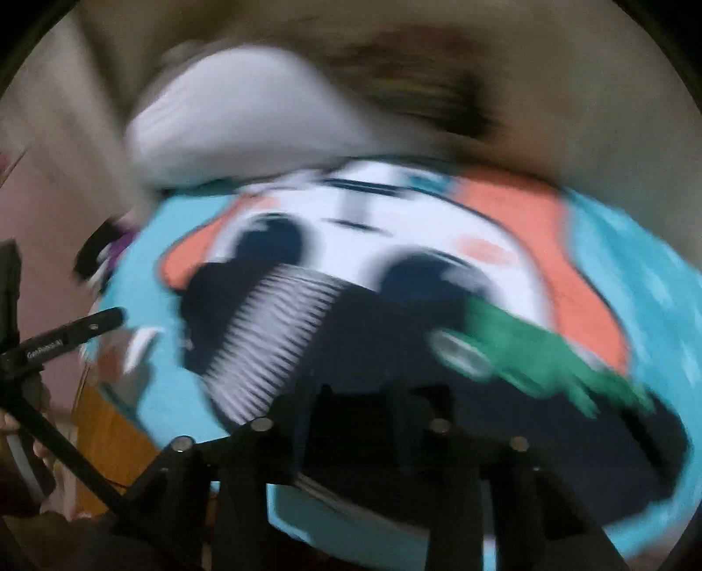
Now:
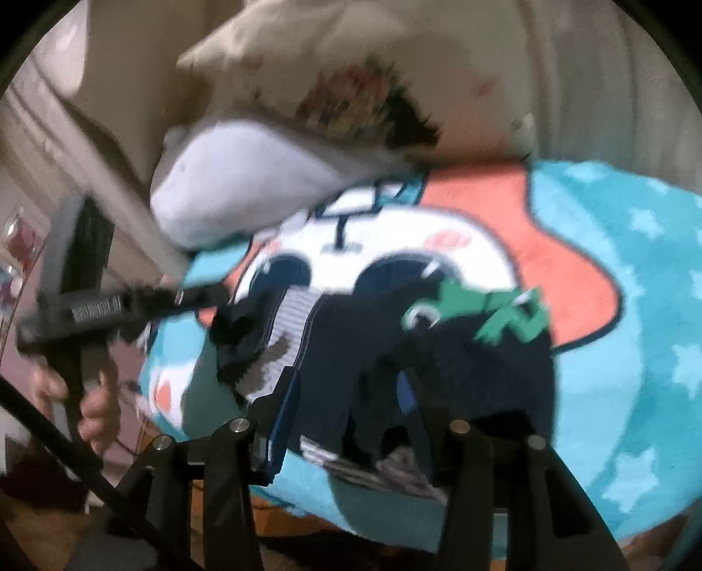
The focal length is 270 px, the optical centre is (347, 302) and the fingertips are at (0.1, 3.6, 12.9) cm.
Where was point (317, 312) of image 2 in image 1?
[332, 304]
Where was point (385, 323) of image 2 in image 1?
[419, 339]
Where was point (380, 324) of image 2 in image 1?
[413, 338]
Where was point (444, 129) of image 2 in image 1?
[497, 126]
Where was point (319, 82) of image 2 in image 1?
[398, 30]
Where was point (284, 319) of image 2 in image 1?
[285, 301]
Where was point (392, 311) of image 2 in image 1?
[427, 325]
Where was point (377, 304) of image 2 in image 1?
[409, 311]
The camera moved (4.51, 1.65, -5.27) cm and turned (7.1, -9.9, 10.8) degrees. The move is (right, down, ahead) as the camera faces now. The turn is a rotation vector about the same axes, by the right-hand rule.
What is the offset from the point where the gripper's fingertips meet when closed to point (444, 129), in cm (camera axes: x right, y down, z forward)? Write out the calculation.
Match in image 1: (497, 126)
Lens distortion: too large to triangulate
Depth by eye ≈ 23.5 cm
Right of the camera ≈ 10.5 cm
Down from the camera ≈ -18.7 cm
From the fingertips = (right, down, depth) − fingertips = (10.5, -18.7, 23.5) − (0.1, 3.6, 12.9) = (10.4, -22.3, 10.6) cm
Would the fingertips close on that exact spot? no
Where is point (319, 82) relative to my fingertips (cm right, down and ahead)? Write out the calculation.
Match in image 1: (398, 30)
Lens distortion: too large to triangulate
Depth by eye ≈ 19.9 cm
Right of the camera ≈ -2.8 cm
Down from the camera ≈ -21.7 cm
From the fingertips = (right, down, depth) − fingertips = (-2.8, -21.7, 19.9) − (0.1, 3.6, 12.9) = (-2.9, -25.3, 7.0) cm
Would the fingertips close on that exact spot? no
